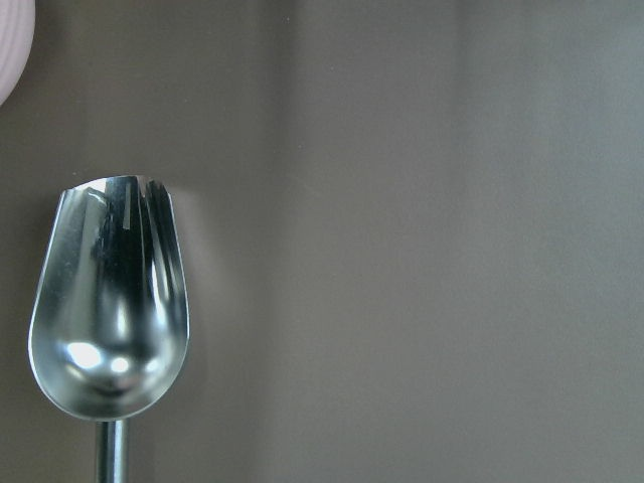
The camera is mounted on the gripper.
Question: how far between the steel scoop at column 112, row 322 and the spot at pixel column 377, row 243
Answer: About 17.2 cm

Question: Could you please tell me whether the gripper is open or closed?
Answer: No gripper fingers are visible.

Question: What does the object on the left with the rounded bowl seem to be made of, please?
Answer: It seems to be made of shiny metal, probably stainless steel.

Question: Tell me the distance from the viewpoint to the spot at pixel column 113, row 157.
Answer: About 30.3 cm

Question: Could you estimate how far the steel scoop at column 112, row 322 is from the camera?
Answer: About 28.5 cm

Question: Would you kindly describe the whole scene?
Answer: A shiny scoop with its handle pointing toward the bottom of the photo is on the left, over a plain grey surface. The curved edge of a pale pinkish object shows in the top left corner. The rest of the surface is empty, with soft shadows and light across it.

